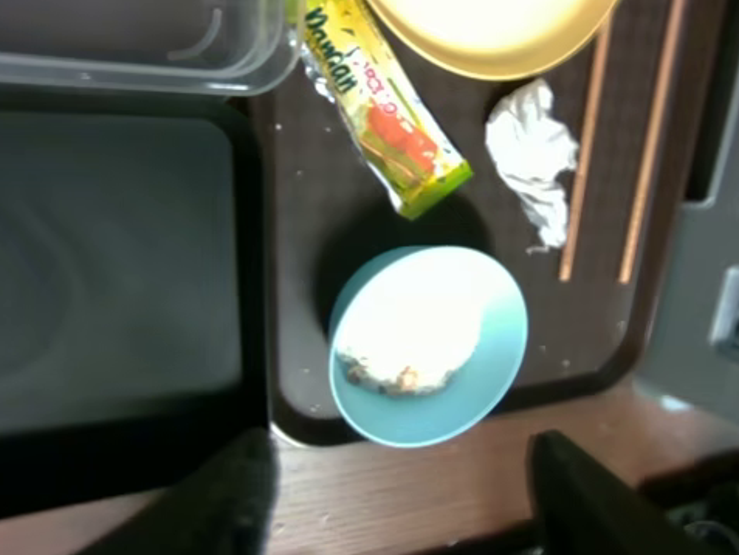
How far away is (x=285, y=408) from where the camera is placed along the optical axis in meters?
0.305

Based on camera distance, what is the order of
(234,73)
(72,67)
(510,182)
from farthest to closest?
(510,182), (234,73), (72,67)

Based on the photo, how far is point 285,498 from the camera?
0.328m

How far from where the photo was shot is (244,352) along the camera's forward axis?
28.6cm

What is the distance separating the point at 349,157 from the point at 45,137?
0.139m

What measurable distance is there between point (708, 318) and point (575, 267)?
0.102m

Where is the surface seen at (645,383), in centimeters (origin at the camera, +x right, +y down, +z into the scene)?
(22.5, 8.6, 39.5)

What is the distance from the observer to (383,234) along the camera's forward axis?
0.964 ft

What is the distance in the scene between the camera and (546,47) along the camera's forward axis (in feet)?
0.912

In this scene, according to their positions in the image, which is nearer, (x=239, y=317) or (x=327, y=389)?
(x=239, y=317)

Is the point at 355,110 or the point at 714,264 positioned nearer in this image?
the point at 355,110

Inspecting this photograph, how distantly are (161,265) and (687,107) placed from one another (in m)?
0.347

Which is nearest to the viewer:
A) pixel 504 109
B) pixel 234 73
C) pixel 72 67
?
pixel 72 67

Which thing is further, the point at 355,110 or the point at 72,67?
the point at 355,110

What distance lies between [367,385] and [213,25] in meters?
0.206

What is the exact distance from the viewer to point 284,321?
11.41 inches

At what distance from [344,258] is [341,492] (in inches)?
6.51

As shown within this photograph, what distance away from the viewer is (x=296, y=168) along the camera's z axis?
26.7 cm

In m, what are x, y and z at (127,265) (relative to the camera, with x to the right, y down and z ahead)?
(-0.118, -0.006, 0.254)

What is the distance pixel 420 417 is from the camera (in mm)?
307

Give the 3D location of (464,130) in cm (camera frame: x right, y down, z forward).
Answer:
(5.5, -8.5, 29.1)

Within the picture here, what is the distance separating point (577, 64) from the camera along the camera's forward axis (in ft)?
0.989

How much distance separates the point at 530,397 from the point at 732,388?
0.449 ft
